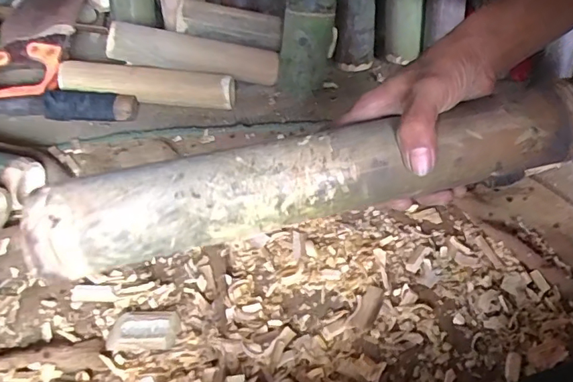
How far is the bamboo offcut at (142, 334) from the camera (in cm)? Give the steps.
Edge pixels: (109, 332), (179, 330)
Actual size ≈ 7.3 cm
Size in pixels = sqrt((179 - 109)^2 + (332 - 330)^2) = 70 px
Focal length ≈ 480 px
Distance from the camera = focal length * actual size / size in pixels = 480 * 7.3 / 70 = 50.1 cm
